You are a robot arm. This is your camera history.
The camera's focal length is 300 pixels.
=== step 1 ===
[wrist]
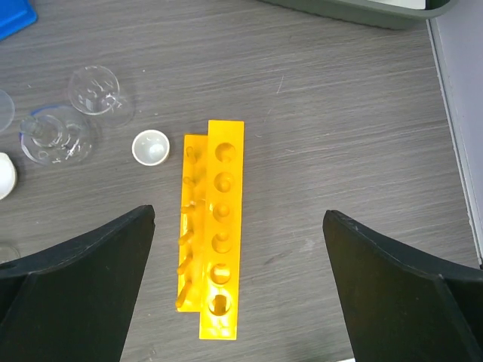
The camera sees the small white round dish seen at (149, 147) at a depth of 39 cm.
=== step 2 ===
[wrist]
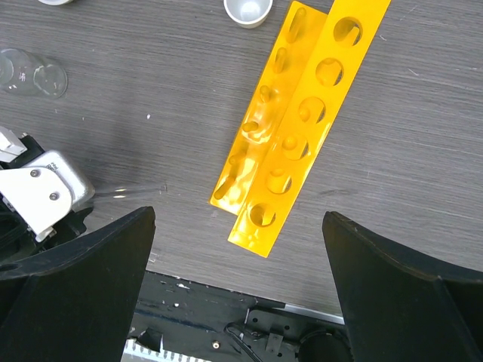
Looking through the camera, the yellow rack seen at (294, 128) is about 24 cm away.
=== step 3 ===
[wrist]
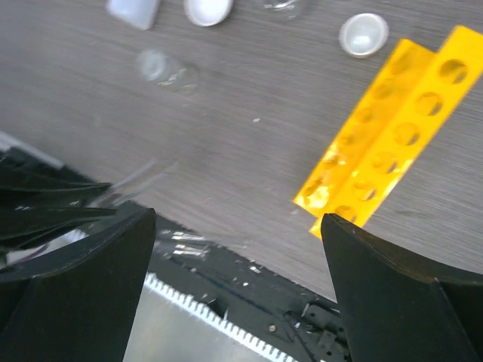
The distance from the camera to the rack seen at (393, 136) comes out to 27 cm.
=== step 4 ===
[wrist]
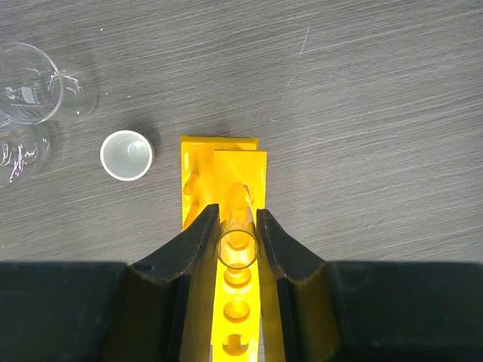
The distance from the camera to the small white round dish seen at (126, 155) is 29 cm.
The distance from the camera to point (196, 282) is 8 cm.
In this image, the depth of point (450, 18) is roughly 29 cm.
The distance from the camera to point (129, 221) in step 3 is 12 cm.
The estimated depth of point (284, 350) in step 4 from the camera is 7 cm.
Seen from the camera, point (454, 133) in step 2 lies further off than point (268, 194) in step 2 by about 6 cm.
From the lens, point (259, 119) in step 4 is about 30 cm away.
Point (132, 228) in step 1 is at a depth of 12 cm.
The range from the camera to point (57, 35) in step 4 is 27 cm.
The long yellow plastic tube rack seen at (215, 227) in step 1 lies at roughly 31 cm from the camera.
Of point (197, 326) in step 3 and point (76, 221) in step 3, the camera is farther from point (197, 326) in step 3.
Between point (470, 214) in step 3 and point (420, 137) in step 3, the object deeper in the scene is point (470, 214) in step 3.
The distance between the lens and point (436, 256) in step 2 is 34 cm.
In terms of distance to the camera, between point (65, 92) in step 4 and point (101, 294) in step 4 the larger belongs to point (65, 92) in step 4.
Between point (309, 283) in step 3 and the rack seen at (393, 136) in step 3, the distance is 23 cm.
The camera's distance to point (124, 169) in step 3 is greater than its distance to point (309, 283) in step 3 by 8 cm.
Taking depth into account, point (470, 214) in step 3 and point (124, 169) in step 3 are 48 cm apart.
